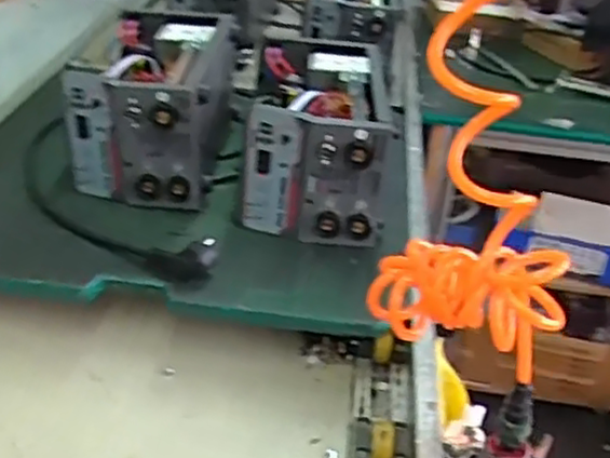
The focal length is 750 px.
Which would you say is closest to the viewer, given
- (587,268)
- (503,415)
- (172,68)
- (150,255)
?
(503,415)

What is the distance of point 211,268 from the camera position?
0.803 metres

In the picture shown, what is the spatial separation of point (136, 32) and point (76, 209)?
0.924 ft

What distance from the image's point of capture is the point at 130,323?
0.805 m

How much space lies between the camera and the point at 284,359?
2.734 ft

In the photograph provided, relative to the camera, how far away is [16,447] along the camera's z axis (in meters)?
0.712

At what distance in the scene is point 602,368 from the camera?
1.582 metres

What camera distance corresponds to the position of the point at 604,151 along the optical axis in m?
1.325

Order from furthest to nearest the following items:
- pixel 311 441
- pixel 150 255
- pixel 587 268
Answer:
pixel 587 268 → pixel 150 255 → pixel 311 441

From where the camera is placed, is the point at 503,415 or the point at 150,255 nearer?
the point at 503,415

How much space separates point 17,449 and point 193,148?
1.217 ft

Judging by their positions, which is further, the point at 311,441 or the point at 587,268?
the point at 587,268

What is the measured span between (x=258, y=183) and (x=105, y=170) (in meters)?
0.187

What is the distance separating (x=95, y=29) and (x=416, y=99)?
0.575 m

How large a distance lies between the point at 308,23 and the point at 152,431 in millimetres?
808

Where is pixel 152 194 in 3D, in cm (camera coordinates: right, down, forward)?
(-18.2, -4.1, 89.4)

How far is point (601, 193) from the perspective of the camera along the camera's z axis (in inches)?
62.51

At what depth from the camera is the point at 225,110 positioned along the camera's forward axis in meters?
1.086

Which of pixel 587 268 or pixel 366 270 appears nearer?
pixel 366 270

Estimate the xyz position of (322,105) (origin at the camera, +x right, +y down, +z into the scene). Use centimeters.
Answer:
(2.1, -14.7, 89.4)

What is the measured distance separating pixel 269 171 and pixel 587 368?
1.041 metres

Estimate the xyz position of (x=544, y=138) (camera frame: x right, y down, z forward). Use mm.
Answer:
(422, -159, 1317)

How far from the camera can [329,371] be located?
32.49 inches
